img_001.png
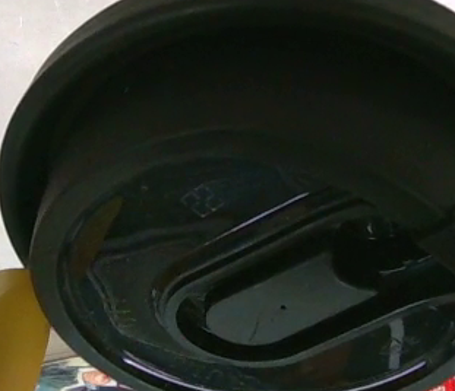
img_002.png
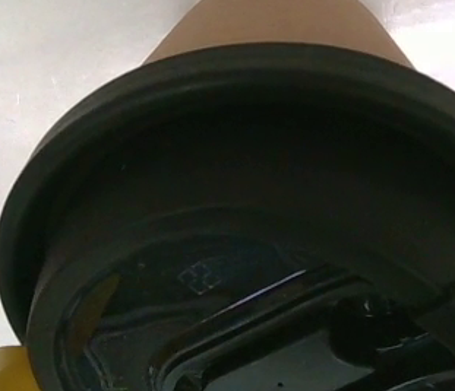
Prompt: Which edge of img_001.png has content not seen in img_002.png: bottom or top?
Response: bottom

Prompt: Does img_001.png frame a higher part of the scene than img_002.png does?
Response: no

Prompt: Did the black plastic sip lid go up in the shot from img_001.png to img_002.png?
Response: no

